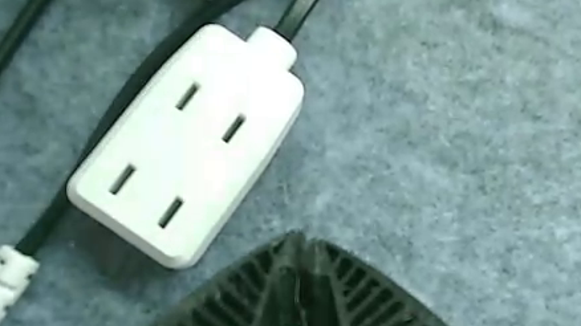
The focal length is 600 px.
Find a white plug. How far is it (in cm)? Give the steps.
Pixel: (170, 171)
Opposite edges: (121, 236), (272, 30)
Size in the image = √((272 − 121)² + (236 − 30)²) = 255 px
Real size ≈ 5.7 cm
Distance from the camera = focal length × real size ÷ size in the image = 600 × 5.7 ÷ 255 = 13.4 cm
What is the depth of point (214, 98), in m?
0.128
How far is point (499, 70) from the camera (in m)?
0.163
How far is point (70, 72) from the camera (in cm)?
14.3
